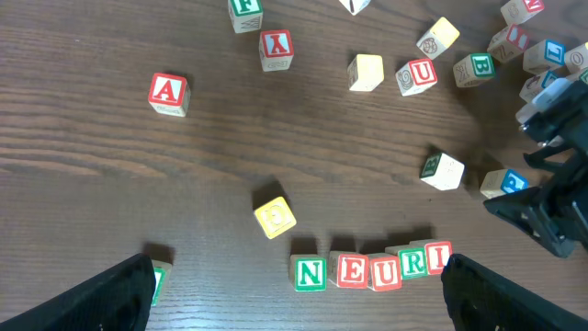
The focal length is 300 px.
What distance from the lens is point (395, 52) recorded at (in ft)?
1.202

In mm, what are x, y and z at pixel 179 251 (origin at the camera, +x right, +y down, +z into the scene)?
(-112, 82, 285)

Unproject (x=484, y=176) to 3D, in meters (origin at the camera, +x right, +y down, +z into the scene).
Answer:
(0.232, 0.012, 0.364)

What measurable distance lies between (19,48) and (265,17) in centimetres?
24.5

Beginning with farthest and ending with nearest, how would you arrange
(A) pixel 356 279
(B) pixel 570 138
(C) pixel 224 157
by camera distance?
(C) pixel 224 157 → (A) pixel 356 279 → (B) pixel 570 138

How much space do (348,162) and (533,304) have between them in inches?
10.66

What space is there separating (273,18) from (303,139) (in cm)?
14.5

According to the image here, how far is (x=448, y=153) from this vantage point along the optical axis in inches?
14.14

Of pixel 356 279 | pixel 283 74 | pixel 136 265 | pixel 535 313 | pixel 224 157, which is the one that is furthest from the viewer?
pixel 283 74

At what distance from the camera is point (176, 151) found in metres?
0.299

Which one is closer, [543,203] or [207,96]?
[543,203]

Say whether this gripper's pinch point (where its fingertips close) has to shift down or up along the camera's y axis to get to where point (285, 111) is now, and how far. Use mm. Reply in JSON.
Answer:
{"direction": "up", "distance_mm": 93}

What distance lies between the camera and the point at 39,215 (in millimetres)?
267

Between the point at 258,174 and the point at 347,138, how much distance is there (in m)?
0.108

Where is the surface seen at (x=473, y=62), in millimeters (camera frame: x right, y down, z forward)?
(209, -121, 349)

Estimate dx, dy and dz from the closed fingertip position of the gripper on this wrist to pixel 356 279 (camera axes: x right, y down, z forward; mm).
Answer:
(58, 74, 188)

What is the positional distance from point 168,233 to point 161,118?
0.115 metres

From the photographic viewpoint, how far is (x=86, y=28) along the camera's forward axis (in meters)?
0.300

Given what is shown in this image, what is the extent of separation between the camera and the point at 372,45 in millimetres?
362

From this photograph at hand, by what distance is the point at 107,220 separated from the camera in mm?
277

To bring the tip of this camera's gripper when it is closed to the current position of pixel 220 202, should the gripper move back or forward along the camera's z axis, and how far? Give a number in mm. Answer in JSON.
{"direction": "forward", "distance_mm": 204}

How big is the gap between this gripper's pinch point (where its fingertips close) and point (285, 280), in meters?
0.221

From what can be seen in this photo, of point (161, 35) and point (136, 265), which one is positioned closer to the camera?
point (136, 265)

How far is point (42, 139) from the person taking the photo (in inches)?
10.92

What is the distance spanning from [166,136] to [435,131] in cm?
30.6

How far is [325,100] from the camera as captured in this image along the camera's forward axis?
0.338 meters

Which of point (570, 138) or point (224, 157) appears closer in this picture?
point (570, 138)
